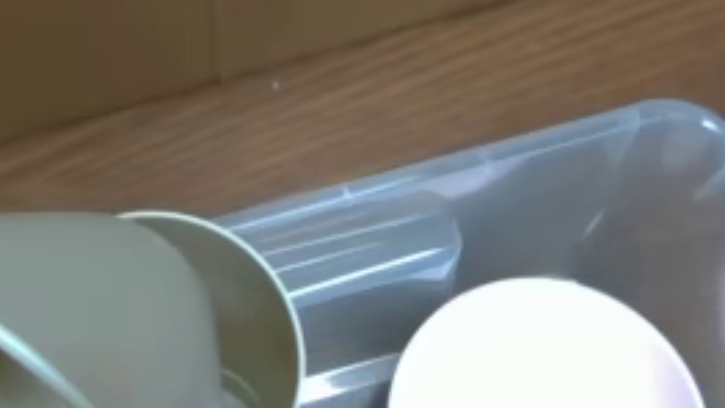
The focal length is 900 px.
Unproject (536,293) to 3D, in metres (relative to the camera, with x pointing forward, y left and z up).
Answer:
(0.384, -0.070, -0.038)

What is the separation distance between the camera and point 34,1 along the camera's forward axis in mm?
384

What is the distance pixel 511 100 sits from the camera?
19.84 inches

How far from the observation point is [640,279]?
0.385 meters

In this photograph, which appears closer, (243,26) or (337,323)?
(337,323)

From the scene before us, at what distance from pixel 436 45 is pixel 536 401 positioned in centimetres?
22.2

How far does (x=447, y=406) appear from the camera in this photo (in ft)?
1.197

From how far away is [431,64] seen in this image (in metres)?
0.510

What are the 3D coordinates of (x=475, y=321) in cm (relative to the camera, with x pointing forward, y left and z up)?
(37.9, -4.5, -4.9)

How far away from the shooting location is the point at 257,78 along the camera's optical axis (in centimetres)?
49.8

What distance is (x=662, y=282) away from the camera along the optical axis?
0.375 metres

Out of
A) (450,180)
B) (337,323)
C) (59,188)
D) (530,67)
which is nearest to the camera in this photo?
(450,180)

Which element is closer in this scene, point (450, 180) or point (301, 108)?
point (450, 180)

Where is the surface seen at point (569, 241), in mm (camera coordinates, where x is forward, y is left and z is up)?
(389, -84, -16)

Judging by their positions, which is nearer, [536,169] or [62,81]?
[536,169]

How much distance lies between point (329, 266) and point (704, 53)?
29.2 centimetres

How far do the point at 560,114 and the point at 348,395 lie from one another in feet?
0.634

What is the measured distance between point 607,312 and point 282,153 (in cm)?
18.8

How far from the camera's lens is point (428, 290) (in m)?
0.380

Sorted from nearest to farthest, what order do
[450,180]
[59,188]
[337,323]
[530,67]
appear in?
1. [450,180]
2. [337,323]
3. [59,188]
4. [530,67]

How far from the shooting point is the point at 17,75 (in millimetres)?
422

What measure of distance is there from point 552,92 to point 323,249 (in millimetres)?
228

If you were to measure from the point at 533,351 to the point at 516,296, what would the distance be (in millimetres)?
24
